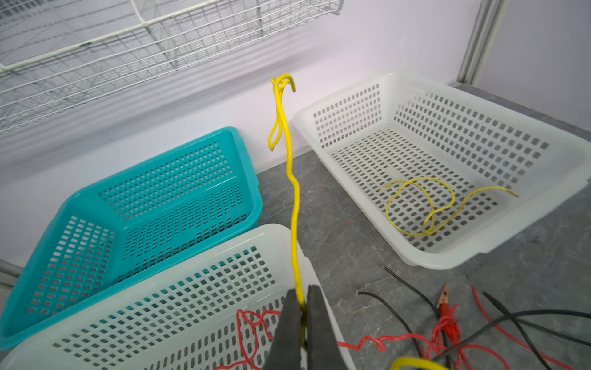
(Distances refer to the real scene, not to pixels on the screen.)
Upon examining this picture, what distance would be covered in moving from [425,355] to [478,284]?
0.111 m

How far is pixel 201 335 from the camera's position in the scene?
0.289m

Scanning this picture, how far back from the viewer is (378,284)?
28.9 cm

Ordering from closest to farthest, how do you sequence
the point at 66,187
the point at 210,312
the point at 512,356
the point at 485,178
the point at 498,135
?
the point at 512,356, the point at 210,312, the point at 498,135, the point at 485,178, the point at 66,187

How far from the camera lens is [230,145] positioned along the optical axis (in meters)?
0.448

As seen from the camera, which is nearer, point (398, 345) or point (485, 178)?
point (398, 345)

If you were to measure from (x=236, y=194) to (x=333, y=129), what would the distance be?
9.84 inches

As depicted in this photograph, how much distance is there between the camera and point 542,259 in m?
0.267

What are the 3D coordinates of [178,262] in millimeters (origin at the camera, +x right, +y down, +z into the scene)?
(-148, 91, 254)

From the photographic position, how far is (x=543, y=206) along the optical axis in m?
0.207

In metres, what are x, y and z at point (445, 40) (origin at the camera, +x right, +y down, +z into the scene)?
(0.356, -0.322, 0.507)

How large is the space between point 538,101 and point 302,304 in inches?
27.39

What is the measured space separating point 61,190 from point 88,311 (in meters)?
0.299

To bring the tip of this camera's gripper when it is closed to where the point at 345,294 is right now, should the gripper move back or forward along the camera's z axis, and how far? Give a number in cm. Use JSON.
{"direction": "forward", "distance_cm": 19.5}

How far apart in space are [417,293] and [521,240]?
0.164 m

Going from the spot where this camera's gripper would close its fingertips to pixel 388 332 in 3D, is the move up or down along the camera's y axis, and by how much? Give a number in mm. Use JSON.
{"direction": "down", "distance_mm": 120}

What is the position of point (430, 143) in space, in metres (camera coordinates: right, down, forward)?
(0.259, -0.071, 0.412)

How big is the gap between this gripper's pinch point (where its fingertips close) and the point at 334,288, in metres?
0.228

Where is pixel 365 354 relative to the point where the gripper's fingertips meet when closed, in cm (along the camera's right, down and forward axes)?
(7.8, 13.9, 15.0)

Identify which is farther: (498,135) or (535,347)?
(498,135)

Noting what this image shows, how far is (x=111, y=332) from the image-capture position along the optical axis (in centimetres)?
25.2

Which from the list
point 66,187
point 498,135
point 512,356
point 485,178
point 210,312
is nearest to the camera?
point 512,356

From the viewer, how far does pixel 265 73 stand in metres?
0.410

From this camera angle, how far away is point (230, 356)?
0.870 feet

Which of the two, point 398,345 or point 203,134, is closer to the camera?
point 398,345

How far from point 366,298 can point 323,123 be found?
0.312m

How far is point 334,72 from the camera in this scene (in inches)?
18.04
